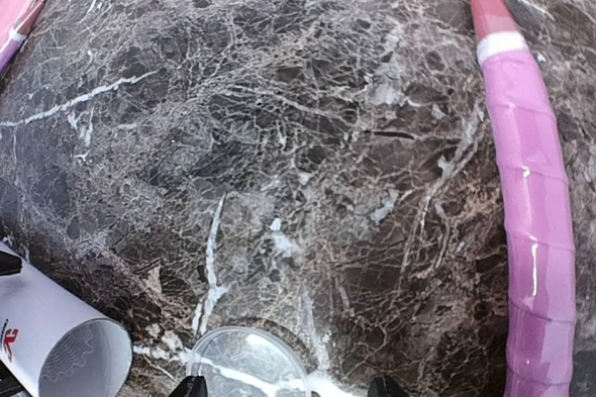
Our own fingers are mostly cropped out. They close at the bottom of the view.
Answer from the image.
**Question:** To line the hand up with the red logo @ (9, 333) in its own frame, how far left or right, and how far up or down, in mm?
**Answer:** Shift 150 mm left and 29 mm down.

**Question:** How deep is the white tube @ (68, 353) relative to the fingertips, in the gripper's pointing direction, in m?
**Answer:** Roughly 0.054 m ahead of the tips.

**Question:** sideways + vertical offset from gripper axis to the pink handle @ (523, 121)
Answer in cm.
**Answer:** Move 8.3 cm right and 7.5 cm up.

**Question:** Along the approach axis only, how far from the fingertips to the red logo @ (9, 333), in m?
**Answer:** Still 0.035 m.

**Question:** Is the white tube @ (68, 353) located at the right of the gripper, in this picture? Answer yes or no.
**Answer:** No.

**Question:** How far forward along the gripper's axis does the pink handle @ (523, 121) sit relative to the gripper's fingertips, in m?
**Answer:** It's 0.043 m.

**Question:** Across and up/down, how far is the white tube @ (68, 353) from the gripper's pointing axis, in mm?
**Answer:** It's 131 mm left and 57 mm down.

